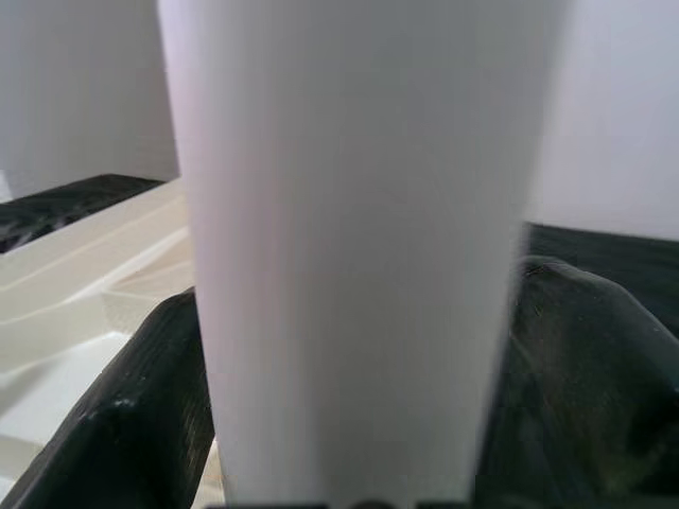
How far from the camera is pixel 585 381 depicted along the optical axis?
66 millimetres

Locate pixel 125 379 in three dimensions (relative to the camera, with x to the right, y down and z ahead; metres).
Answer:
(-0.031, 0.019, 0.061)

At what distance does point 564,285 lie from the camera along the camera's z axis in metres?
0.074

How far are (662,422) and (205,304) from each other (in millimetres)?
65

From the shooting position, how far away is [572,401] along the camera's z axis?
6.8 cm

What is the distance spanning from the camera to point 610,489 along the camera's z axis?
6.1 cm

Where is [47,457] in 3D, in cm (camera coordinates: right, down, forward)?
(-3.9, 2.7, 5.6)

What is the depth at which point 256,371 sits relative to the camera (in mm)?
61

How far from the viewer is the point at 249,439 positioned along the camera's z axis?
6.7 cm

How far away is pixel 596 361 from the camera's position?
0.065 m

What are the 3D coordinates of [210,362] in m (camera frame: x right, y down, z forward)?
(-0.020, 0.018, 0.066)

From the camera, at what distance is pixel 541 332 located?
0.075 meters

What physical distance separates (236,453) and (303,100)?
0.056 m

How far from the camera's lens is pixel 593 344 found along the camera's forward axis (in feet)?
0.217
